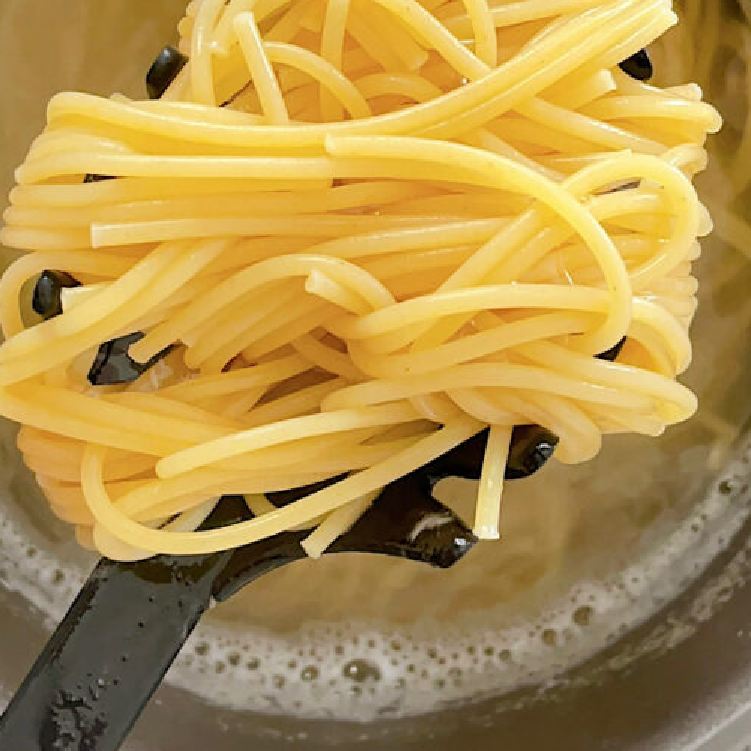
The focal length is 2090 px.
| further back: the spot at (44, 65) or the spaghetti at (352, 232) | the spot at (44, 65) |
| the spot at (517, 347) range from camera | 267 millimeters |
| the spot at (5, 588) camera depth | 318 millimeters |
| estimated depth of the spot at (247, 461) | 268 millimeters |
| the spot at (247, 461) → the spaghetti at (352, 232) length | 32 millimeters |
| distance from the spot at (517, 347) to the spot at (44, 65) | 96 millimeters |
